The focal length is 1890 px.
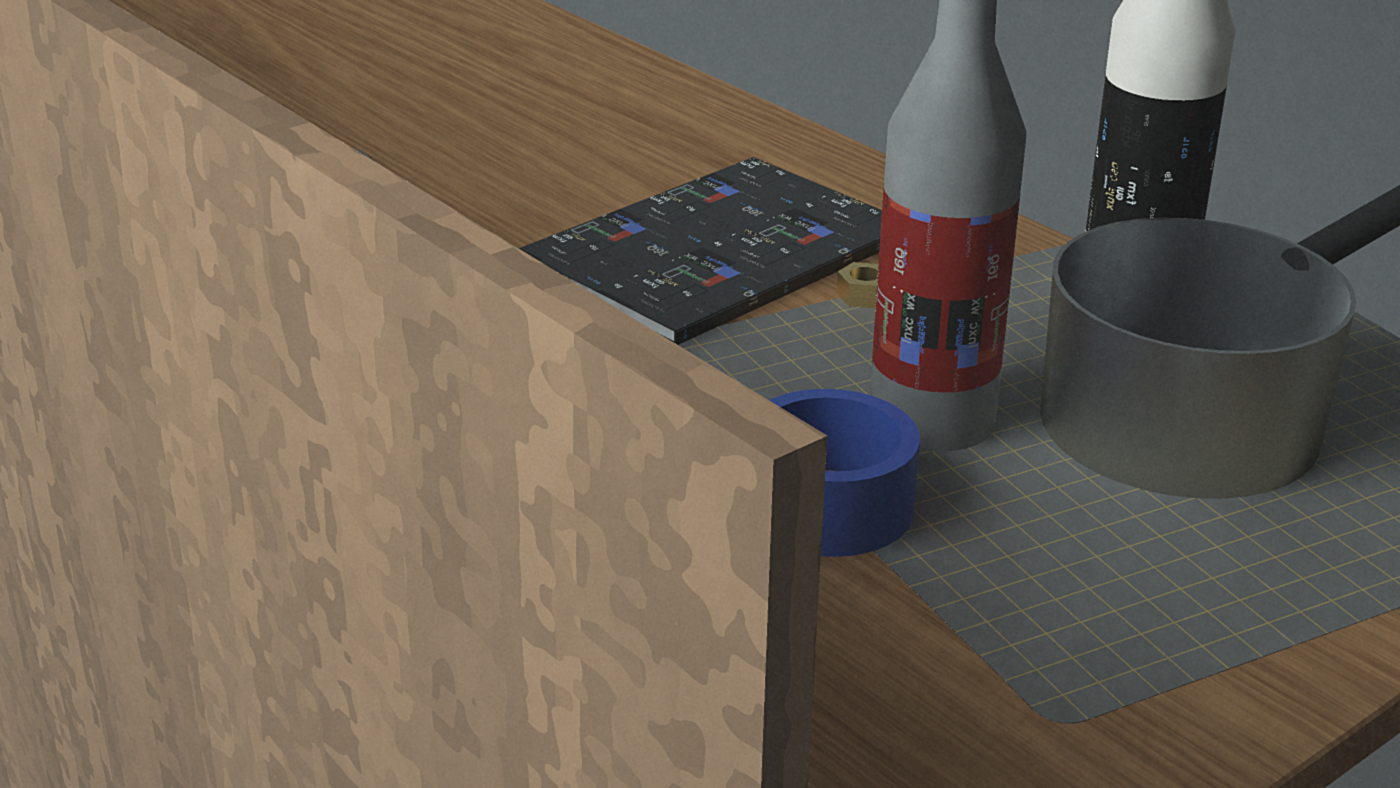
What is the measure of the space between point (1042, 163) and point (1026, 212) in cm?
19.2

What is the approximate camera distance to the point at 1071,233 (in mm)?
2808

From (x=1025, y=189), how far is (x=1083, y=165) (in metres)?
0.143

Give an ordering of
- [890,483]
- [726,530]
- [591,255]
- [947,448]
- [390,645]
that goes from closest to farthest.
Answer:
[726,530]
[390,645]
[890,483]
[947,448]
[591,255]

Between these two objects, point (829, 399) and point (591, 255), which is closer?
point (829, 399)

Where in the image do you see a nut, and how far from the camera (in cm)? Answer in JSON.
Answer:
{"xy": [858, 284], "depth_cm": 124.9}

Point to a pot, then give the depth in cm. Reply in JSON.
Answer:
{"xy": [1198, 394], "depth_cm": 103.0}

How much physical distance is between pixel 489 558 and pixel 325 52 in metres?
1.078

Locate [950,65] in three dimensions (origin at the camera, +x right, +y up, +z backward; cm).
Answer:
(13.3, 17.4, -100.5)

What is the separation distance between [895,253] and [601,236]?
319mm

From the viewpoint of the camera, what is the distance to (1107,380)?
105.4 centimetres

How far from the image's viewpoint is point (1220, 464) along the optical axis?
1053mm

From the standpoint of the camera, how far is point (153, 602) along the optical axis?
3.263ft

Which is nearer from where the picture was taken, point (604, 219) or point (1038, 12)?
point (604, 219)

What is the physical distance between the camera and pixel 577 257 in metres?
1.292

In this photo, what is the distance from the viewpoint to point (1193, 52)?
116.3 cm

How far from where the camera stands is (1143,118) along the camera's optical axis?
119.1cm

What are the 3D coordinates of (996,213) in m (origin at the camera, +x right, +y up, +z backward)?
(0.162, 0.098, -1.033)

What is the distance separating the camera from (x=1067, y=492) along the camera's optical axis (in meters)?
1.069
